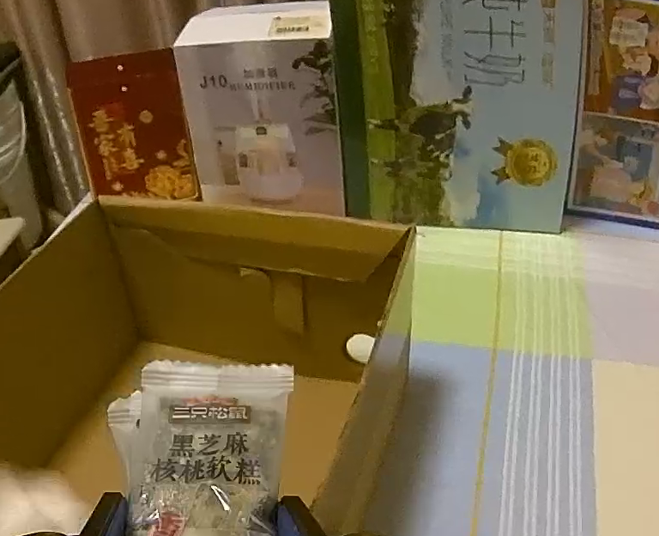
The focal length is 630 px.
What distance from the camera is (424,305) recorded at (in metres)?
0.50

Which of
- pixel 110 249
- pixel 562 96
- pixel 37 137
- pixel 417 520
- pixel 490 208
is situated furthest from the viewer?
pixel 37 137

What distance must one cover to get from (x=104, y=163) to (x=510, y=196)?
37.4 centimetres

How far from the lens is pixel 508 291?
1.670 ft

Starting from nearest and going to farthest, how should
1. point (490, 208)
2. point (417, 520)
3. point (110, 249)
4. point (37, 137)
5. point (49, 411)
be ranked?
point (417, 520) < point (49, 411) < point (110, 249) < point (490, 208) < point (37, 137)

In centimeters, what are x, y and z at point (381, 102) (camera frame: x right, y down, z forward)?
(4.6, -13.6, 52.0)

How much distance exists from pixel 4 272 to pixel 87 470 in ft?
3.46

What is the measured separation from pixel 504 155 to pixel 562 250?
98 millimetres

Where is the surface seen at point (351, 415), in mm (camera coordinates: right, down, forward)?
(9, 56, 242)

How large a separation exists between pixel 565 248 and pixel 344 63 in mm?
249

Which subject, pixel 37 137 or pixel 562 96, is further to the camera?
pixel 37 137

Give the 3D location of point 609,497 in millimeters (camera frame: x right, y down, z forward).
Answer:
(176, 130, 348)

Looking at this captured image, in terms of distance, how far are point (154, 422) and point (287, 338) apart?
0.28 m

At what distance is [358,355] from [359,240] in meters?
0.09

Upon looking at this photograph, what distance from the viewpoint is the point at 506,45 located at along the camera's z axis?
1.560 feet

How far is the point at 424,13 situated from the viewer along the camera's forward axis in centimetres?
46.8

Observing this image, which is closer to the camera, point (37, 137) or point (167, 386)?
point (167, 386)

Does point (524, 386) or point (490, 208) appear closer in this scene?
point (524, 386)

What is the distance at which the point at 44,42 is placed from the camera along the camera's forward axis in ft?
4.62

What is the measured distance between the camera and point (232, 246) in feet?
1.27

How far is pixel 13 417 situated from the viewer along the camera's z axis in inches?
13.43

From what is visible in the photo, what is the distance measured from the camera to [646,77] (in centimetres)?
50.1

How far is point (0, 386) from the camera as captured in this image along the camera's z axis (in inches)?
12.97
